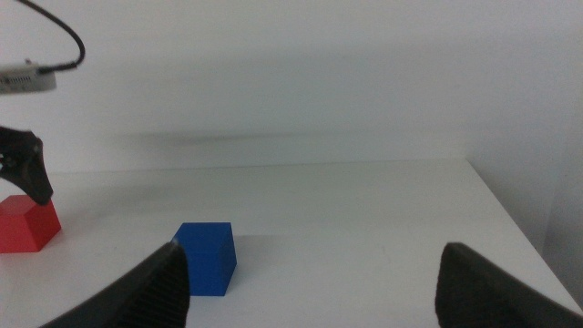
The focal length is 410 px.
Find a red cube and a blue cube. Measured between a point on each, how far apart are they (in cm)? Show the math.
Red cube: pixel (29, 220), depth ≈ 46.4 cm
Blue cube: pixel (205, 238), depth ≈ 39.0 cm
Gap across the image ≈ 21.2 cm
Depth gap = 46.4 - 39.0 = 7.4 cm
Straight-line distance = sqrt(gap across the image^2 + depth gap^2) = sqrt(21.2^2 + 7.4^2) = 22.5 cm
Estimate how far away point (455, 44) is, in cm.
56.8
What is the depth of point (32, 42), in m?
0.609
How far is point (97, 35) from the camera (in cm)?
59.7
